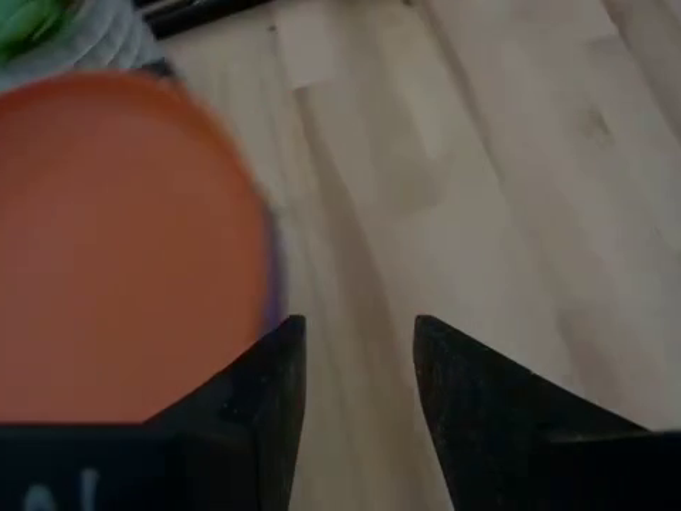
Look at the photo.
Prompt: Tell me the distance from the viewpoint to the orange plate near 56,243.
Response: It's about 21.4 centimeters away.

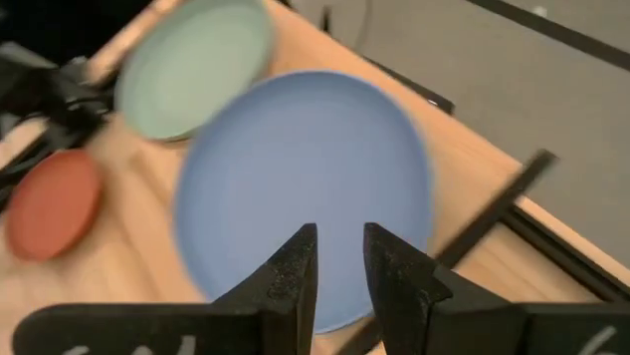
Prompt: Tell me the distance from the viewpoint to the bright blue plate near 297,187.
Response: It's about 28.5 centimeters away.

